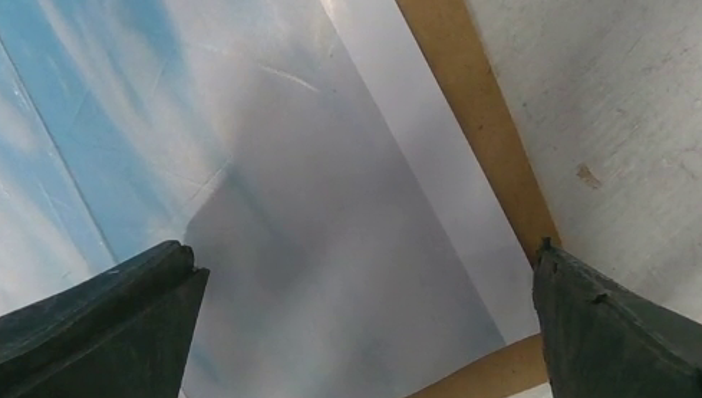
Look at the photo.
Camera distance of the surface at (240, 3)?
14.0 cm.
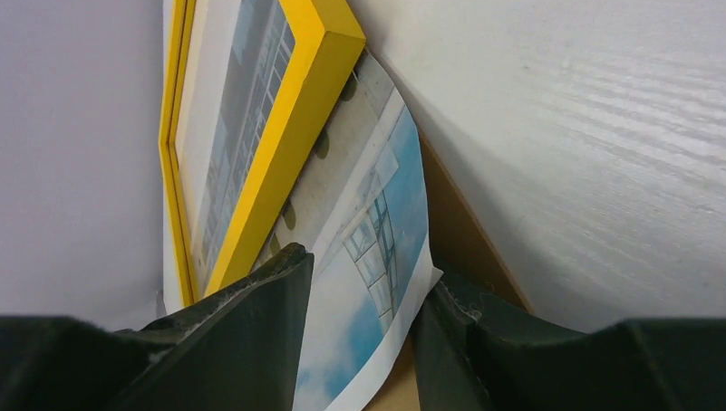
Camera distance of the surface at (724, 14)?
7.4 cm.
